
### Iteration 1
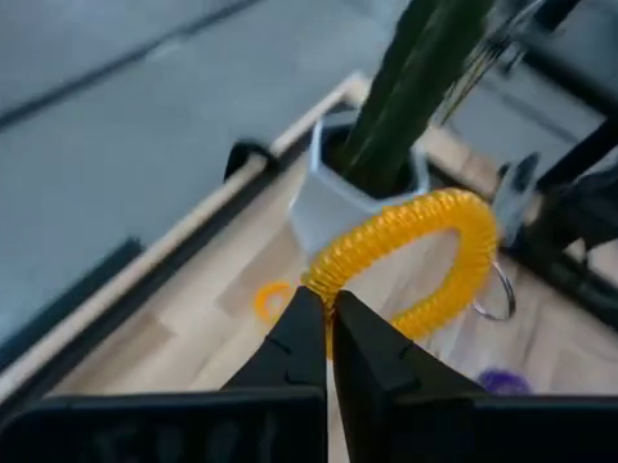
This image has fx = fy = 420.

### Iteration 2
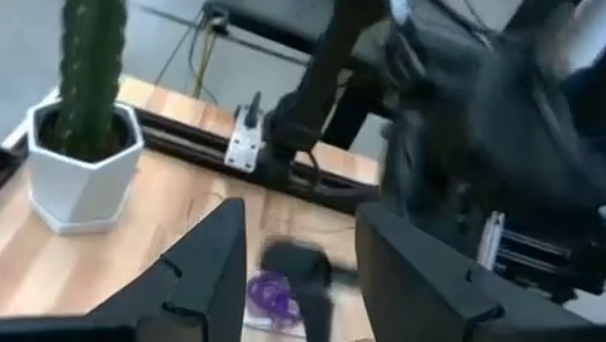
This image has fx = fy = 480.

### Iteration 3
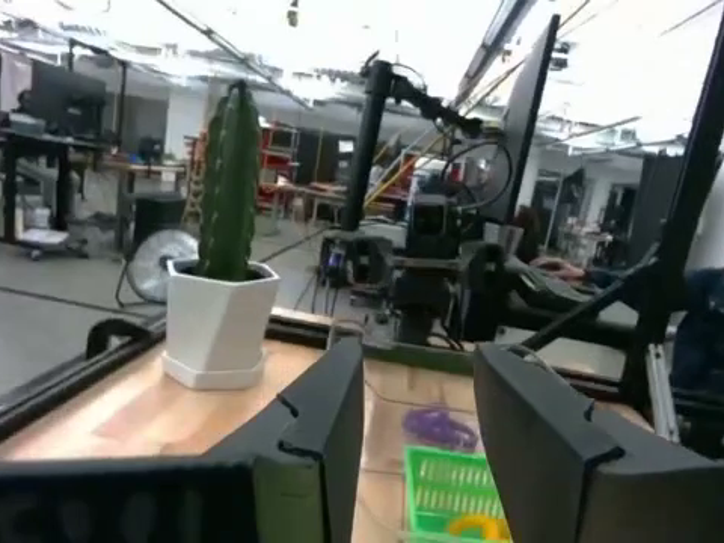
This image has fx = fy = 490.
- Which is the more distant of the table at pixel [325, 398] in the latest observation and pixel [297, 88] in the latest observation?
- pixel [297, 88] in the latest observation
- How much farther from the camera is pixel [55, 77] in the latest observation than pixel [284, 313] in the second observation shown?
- 3.198m
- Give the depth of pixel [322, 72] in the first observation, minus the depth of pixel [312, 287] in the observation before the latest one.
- 1.868m
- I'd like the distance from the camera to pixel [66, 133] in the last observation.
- 3.888m
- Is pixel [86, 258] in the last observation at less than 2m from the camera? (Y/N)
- N
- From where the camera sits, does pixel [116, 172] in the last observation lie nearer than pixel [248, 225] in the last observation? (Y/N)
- N
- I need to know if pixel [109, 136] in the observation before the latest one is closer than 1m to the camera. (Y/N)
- Y
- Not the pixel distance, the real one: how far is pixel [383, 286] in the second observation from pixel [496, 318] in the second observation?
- 0.030m
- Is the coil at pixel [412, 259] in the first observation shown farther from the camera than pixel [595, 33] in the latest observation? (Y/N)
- N
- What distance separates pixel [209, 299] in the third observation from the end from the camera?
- 0.461m
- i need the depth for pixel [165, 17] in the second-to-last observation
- 2.808m
